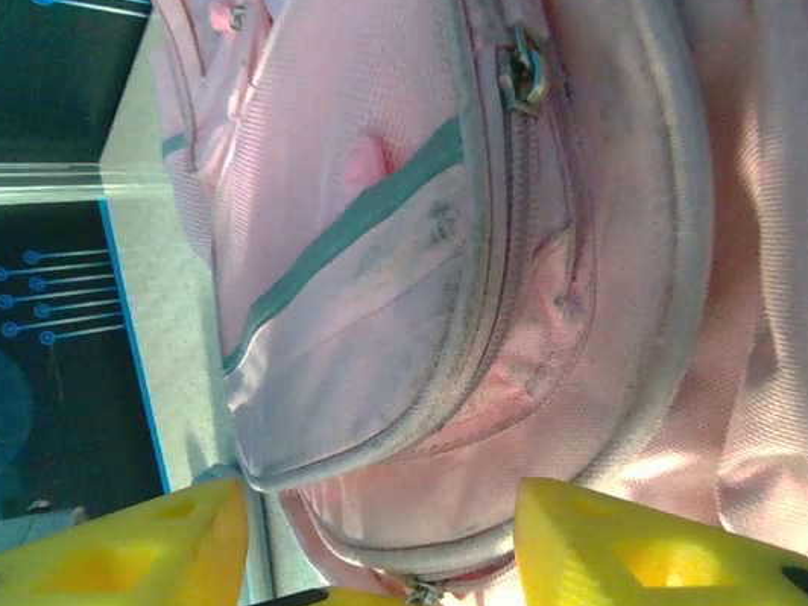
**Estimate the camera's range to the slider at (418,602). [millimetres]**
approx. 164 mm

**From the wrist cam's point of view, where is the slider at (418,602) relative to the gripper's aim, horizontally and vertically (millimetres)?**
right 11 mm, down 78 mm

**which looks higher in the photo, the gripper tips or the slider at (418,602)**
the gripper tips

